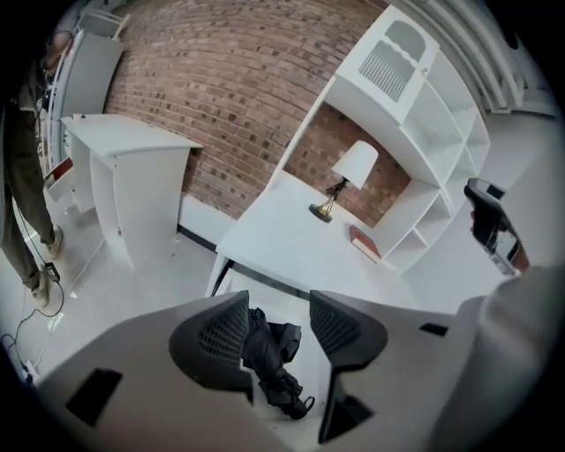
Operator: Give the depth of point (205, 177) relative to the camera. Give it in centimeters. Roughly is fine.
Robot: About 81 centimeters
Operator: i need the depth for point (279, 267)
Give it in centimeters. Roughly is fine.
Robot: About 27 centimeters
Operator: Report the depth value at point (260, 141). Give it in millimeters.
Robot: About 686 millimeters
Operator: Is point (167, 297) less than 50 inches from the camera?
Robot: Yes
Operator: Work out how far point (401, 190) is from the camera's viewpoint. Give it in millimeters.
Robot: About 721 millimeters
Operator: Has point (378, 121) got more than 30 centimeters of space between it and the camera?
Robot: Yes
